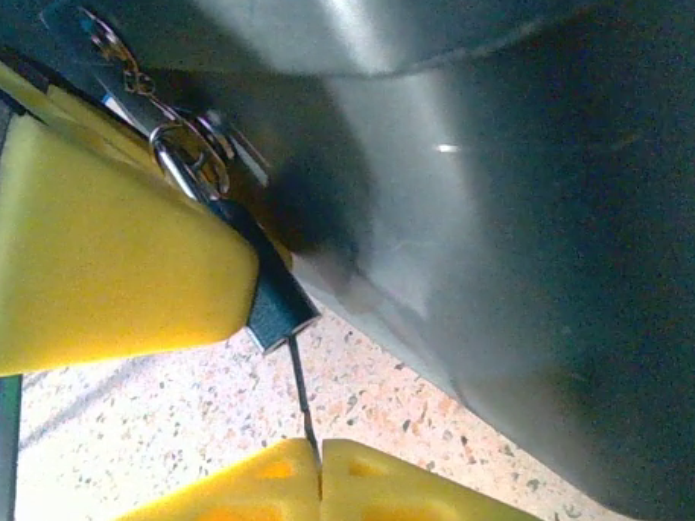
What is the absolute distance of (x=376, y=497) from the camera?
7.2 cm

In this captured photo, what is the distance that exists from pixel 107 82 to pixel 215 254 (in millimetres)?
54

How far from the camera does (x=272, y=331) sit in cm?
9.4

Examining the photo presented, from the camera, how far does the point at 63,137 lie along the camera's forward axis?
0.073m

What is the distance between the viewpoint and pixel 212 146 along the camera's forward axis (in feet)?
0.328

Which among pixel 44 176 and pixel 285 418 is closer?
pixel 44 176

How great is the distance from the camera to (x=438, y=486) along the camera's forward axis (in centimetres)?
7.4

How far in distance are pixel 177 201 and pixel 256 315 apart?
0.87 inches

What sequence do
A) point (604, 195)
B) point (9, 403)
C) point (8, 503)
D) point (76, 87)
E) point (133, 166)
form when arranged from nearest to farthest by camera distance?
point (604, 195) → point (133, 166) → point (76, 87) → point (8, 503) → point (9, 403)

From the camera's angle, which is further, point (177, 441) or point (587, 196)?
point (177, 441)

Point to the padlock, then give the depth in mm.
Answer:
(276, 304), 93 mm

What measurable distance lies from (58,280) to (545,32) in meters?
0.063

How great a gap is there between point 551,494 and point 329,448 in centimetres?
5.9

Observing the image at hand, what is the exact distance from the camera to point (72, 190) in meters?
0.074

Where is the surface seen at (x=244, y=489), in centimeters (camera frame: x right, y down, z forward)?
(-1.3, 2.8, 7.3)

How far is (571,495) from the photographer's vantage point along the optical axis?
0.389 feet

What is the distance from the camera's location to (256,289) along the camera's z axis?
0.093 metres

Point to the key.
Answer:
[303, 395]

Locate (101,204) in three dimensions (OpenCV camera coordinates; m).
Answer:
(-0.032, -0.007, 0.076)
